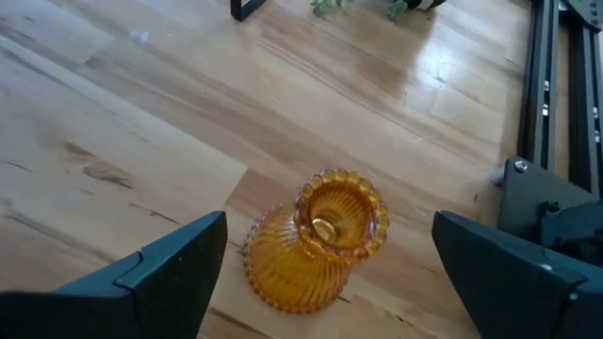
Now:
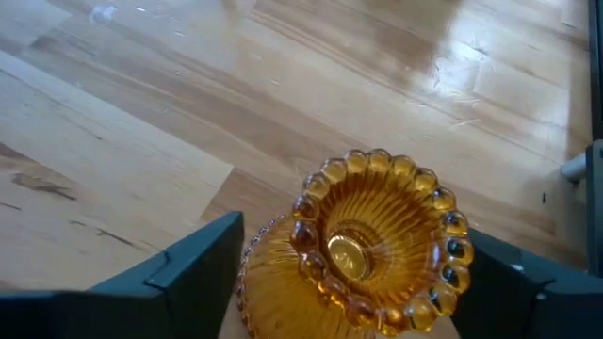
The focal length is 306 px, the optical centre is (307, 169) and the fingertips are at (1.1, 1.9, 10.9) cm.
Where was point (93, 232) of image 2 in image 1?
[147, 212]
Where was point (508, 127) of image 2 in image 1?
[455, 143]
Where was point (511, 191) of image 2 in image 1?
[452, 191]
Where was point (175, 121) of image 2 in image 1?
[203, 130]
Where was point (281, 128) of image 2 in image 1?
[283, 137]
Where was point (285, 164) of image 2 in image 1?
[286, 166]
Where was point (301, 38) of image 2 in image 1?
[297, 63]
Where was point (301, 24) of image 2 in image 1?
[298, 51]
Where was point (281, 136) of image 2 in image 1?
[283, 143]
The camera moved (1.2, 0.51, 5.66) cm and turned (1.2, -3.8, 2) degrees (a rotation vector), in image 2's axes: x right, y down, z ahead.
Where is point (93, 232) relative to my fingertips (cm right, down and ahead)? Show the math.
Same point in image 1: (147, 212)
Lens distortion: small
Without the rotation = (147, 212) rotated by (-1.2, 3.8, -2) degrees = (173, 222)
Shift in x = 173 - 93 = 80 px
Pixels from centre = 173 - 307 = -134 px
Depth = (focal length * move right - pixels from centre * move ahead) / shift = (306 * 1.2 - (-134) * 5.66) / 80 = (367.2 - (-758.44)) / 80 = 1125.64 / 80 = 14.1 cm
Right of the camera = (x - centre x) * depth / focal length = (93 - 307) * 14.1 / 306 = -9.9 cm
Down from the camera = (y - centre y) * depth / focal length = (232 - 169) * 14.1 / 306 = 2.9 cm
Offset = (right, down, depth) - fingertips = (-9.9, 2.9, 14.1) - (1.1, 1.9, 10.9) = (-11.0, 1.0, 3.2) cm
Between the fingers? no
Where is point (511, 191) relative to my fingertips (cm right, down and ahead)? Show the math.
Same point in image 1: (452, 191)
Lens distortion: small
Without the rotation = (452, 191) rotated by (-1.2, 3.8, -2) degrees = (479, 193)
Shift in x = 479 - 511 = -32 px
Pixels from centre = 479 - 307 = 172 px
Depth = (focal length * move right - pixels from centre * move ahead) / shift = (306 * 1.2 - 172 * 5.66) / (-32) = (367.2 - 973.52) / (-32) = -606.32 / (-32) = 18.9 cm
Right of the camera = (x - centre x) * depth / focal length = (511 - 307) * 18.9 / 306 = 12.6 cm
Down from the camera = (y - centre y) * depth / focal length = (191 - 169) * 18.9 / 306 = 1.4 cm
Offset = (right, down, depth) - fingertips = (12.6, 1.4, 18.9) - (1.1, 1.9, 10.9) = (11.5, -0.5, 8.0) cm
Between the fingers? no
